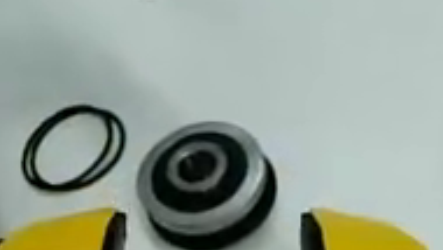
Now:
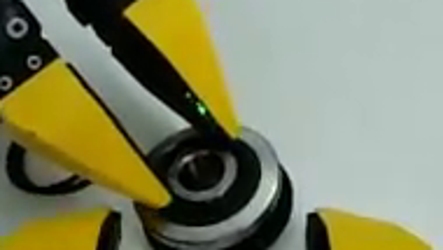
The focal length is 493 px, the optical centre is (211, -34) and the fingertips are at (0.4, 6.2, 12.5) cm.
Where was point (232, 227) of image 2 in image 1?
[224, 212]
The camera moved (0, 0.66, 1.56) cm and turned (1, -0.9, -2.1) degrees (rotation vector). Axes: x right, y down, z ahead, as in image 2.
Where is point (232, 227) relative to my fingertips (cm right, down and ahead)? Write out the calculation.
Same point in image 1: (224, 212)
Lens distortion: too large to triangulate
Depth ≈ 11.3 cm
Right of the camera ≈ 0.5 cm
Down from the camera ≈ 6.6 cm
Offset = (right, down, depth) - fingertips = (0.5, 6.6, 11.3) - (0.4, 6.2, 12.5) = (0.1, 0.4, -1.2) cm
Between the fingers? yes
